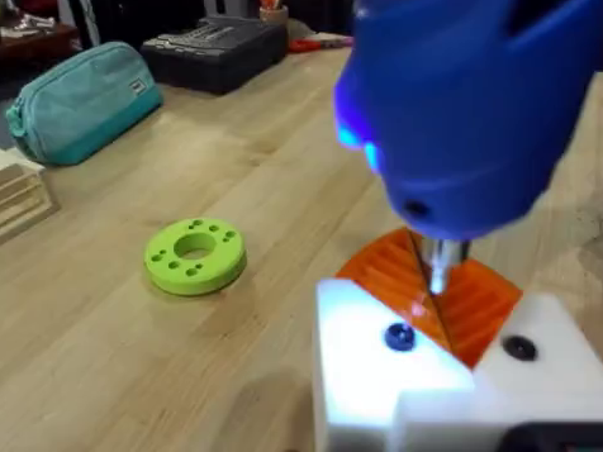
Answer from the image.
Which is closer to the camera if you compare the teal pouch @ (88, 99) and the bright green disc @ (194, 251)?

the bright green disc

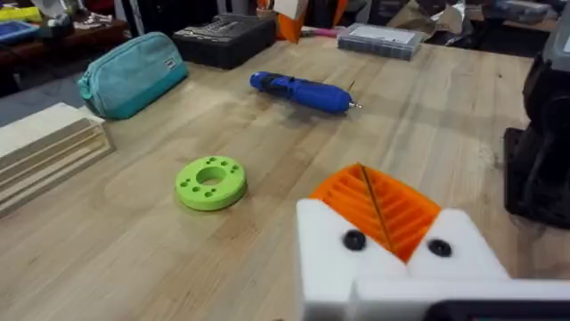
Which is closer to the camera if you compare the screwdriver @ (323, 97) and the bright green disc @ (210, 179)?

the bright green disc

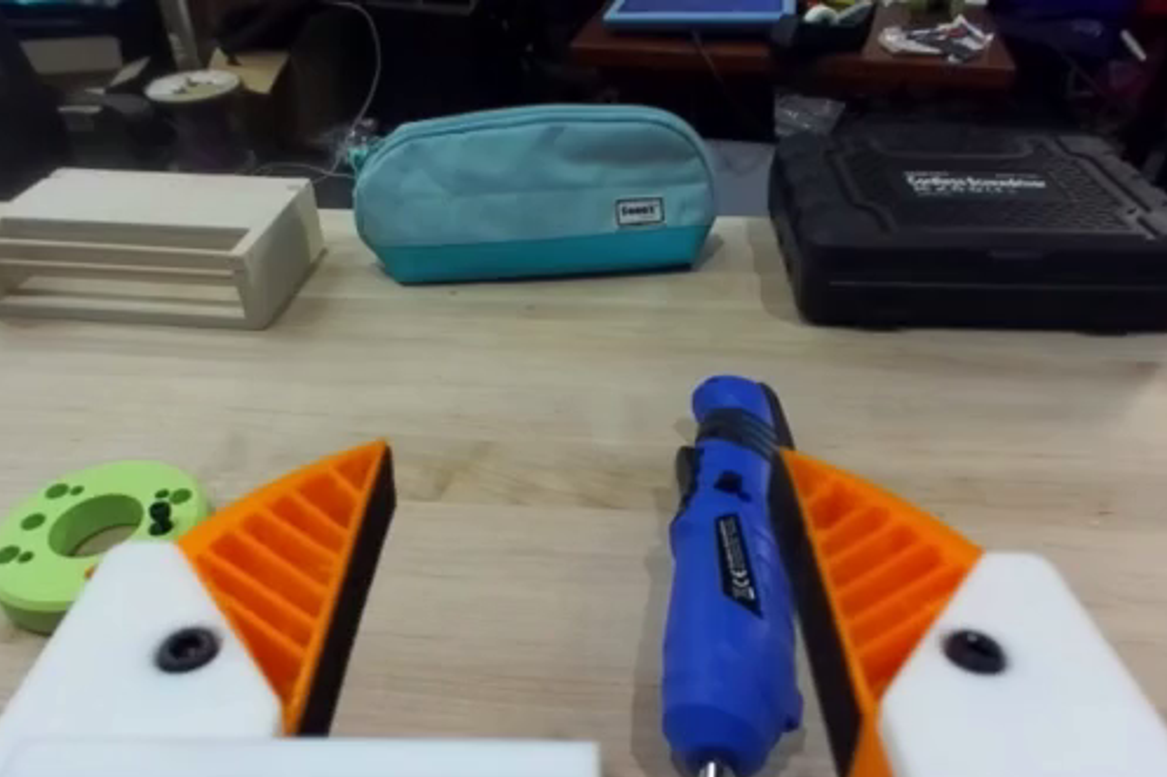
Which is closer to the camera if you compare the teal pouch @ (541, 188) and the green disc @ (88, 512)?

the green disc

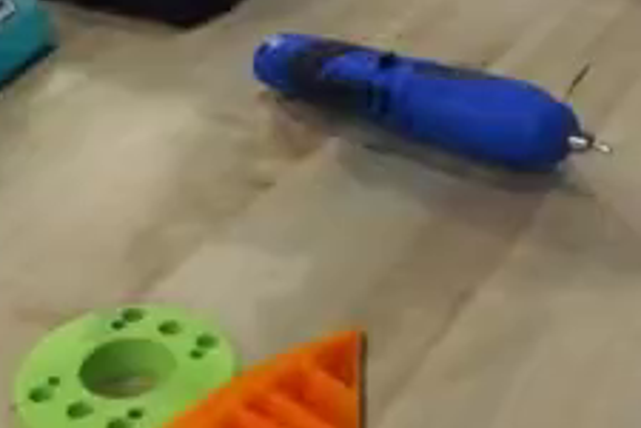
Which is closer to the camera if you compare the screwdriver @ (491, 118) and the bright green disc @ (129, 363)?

the bright green disc

